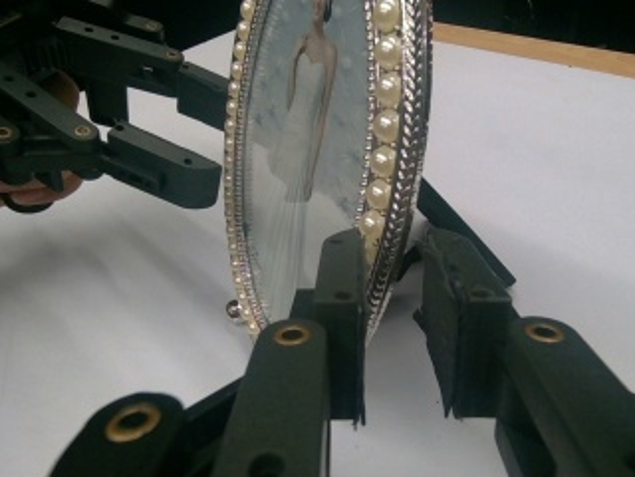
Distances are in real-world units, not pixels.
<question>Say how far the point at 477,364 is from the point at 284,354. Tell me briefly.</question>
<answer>Around 35 millimeters.</answer>
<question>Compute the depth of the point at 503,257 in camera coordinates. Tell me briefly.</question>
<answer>Its depth is about 215 millimeters.</answer>
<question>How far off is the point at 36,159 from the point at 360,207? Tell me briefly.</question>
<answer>145 millimeters or so.</answer>
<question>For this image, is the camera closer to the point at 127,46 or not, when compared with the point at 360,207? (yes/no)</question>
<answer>no</answer>
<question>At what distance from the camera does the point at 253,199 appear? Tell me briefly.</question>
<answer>I'd estimate 188 millimeters.</answer>
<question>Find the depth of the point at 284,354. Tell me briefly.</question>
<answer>It's roughly 65 millimeters from the lens.</answer>
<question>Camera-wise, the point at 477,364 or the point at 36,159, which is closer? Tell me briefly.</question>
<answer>Should be the point at 477,364.</answer>
